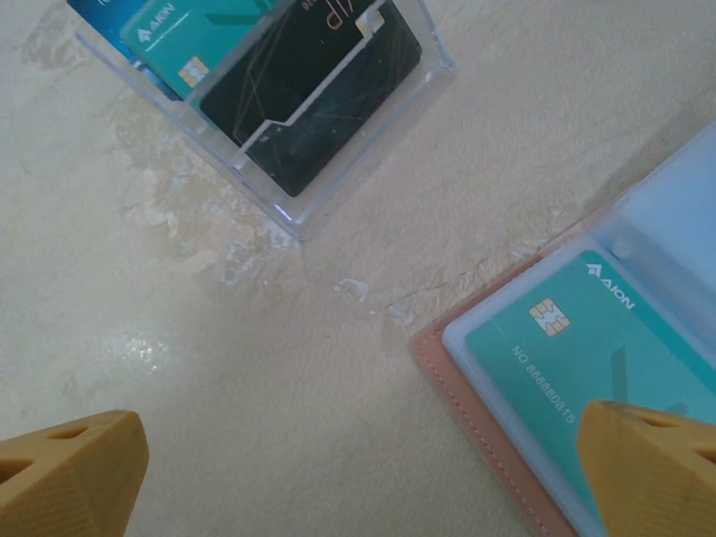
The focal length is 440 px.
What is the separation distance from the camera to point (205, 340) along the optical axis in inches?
7.54

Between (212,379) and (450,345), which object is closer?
(450,345)

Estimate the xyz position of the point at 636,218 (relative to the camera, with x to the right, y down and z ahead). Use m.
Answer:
(0.095, -0.016, 0.145)

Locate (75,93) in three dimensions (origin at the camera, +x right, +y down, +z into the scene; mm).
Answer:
(-179, -111, 278)

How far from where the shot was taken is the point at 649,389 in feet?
0.424

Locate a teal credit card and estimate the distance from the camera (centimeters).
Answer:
(572, 347), 13.8 centimeters

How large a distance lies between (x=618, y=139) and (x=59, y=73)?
13.16 inches

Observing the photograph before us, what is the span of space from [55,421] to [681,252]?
10.40 inches

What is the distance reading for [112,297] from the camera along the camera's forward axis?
215 millimetres

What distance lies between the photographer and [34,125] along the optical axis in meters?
0.280

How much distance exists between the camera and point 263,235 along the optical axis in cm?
20.0

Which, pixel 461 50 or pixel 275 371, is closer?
pixel 275 371

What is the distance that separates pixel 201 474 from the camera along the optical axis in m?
0.172

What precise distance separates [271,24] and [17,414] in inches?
8.47

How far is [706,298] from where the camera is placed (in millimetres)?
133

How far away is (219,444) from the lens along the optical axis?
174 millimetres

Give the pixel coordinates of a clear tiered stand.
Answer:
[302,105]

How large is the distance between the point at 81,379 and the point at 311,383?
11.8 cm

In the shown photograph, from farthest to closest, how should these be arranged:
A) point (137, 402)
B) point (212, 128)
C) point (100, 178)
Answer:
point (100, 178), point (137, 402), point (212, 128)
